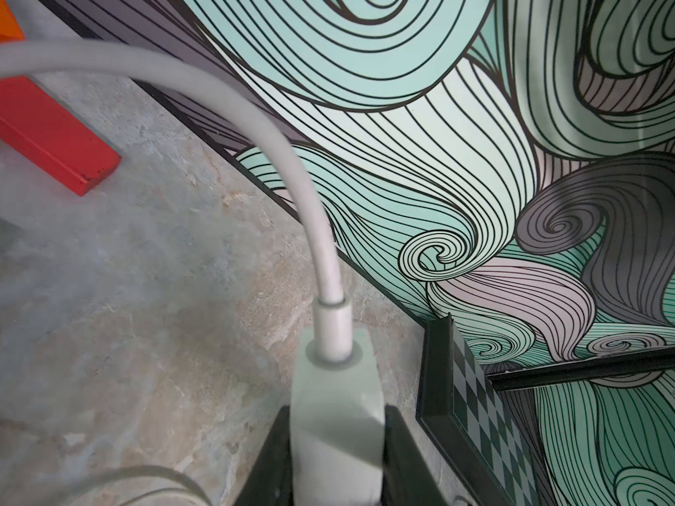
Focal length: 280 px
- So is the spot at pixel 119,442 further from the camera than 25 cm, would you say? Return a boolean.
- False
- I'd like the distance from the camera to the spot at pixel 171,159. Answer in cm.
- 22.5 cm
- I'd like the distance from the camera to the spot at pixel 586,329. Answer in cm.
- 52.3 cm
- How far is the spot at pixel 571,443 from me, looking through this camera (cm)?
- 57.7 cm
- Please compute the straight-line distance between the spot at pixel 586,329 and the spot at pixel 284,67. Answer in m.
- 0.638 m
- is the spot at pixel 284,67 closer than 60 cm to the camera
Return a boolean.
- True
